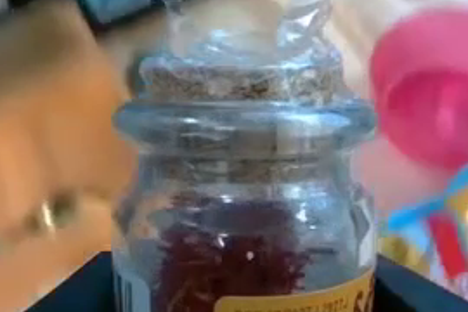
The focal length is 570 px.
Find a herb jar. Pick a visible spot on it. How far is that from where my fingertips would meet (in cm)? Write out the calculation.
Where the fingertips would meet: pixel (245, 282), depth ≈ 10.9 cm
Herb jar: pixel (247, 212), depth ≈ 6.7 cm
Forward = object depth − fingertip depth = 6.7 − 10.9 = -4.2 cm
Right of the fingertips ≈ -0.4 cm
Down from the fingertips ≈ -1.5 cm
Total distance = √(forward² + right² + down²) = √((-4.2)² + (-0.4)² + (-1.5)²) = 4.5 cm
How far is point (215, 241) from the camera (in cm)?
6.7
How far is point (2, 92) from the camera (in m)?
0.483
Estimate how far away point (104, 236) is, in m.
0.392
